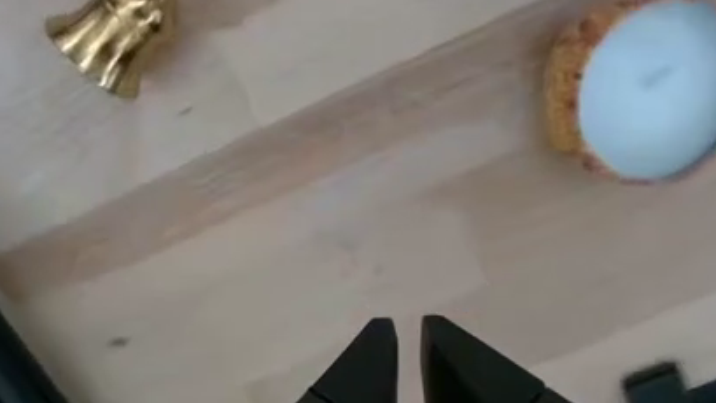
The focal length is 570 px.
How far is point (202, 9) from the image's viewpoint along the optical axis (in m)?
0.195

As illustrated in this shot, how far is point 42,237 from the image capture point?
0.704ft

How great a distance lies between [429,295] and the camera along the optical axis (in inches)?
9.03

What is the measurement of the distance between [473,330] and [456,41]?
0.378ft

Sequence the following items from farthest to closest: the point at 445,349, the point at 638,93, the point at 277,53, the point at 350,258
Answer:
the point at 350,258
the point at 277,53
the point at 638,93
the point at 445,349

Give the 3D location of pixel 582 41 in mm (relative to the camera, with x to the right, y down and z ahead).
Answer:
(69, -49, 178)

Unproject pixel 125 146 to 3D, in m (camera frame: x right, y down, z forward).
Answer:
(-0.085, -0.020, 0.207)

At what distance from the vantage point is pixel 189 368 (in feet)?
0.765

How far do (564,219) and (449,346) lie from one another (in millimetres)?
151

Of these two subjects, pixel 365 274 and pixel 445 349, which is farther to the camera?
pixel 365 274

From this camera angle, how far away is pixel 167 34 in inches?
7.14

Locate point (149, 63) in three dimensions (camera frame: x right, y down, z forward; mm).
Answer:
(-72, -48, 199)

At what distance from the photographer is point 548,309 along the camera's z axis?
23.4 cm

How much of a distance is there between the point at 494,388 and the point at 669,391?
0.213 metres

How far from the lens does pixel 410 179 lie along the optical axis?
21.5cm

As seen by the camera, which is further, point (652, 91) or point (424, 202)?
point (424, 202)

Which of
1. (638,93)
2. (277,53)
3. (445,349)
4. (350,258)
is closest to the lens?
(445,349)

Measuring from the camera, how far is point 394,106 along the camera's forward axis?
0.681 ft

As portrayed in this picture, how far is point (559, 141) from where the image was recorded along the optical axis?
0.192 metres

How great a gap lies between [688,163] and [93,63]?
190 millimetres

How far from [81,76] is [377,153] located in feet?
0.354

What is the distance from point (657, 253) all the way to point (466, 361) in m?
0.181
